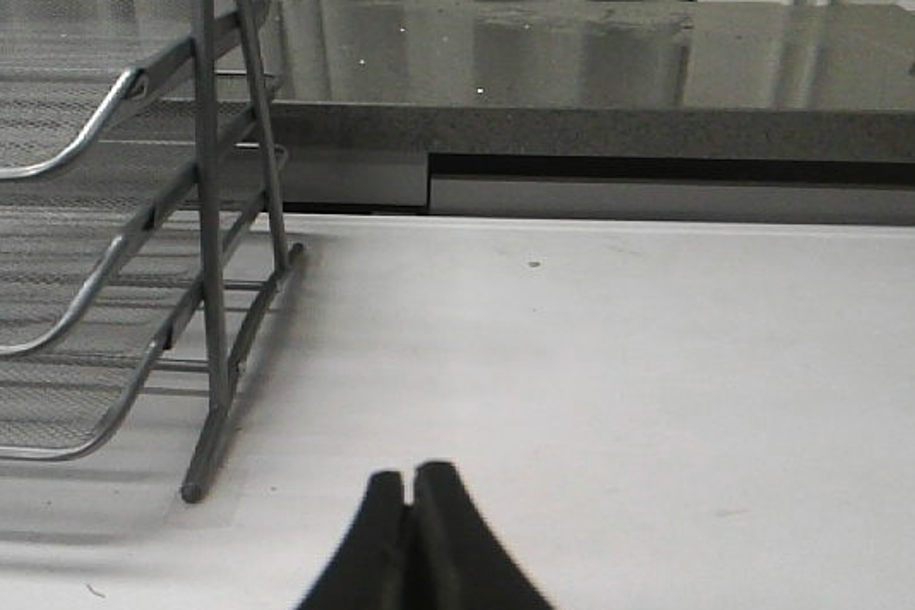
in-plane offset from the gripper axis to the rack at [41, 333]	14.5cm left, 5.6cm down
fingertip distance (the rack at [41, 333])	25.7cm
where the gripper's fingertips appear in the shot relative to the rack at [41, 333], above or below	below
